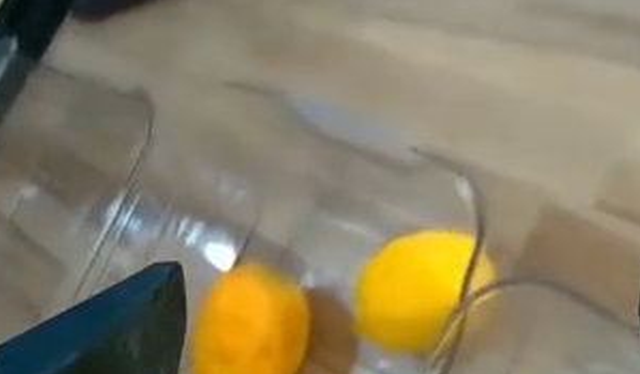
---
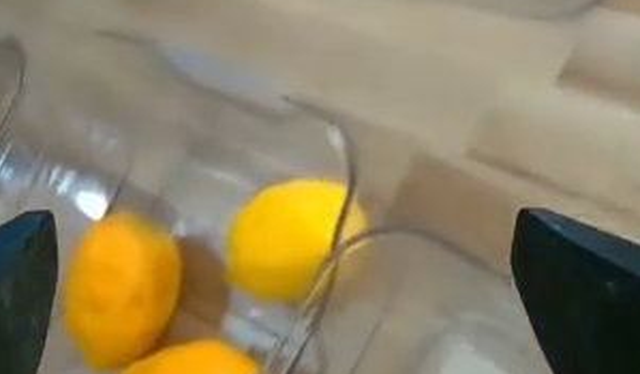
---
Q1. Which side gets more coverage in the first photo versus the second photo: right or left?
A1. left

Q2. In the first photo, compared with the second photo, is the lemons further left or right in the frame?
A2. right

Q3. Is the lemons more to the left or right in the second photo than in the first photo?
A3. left

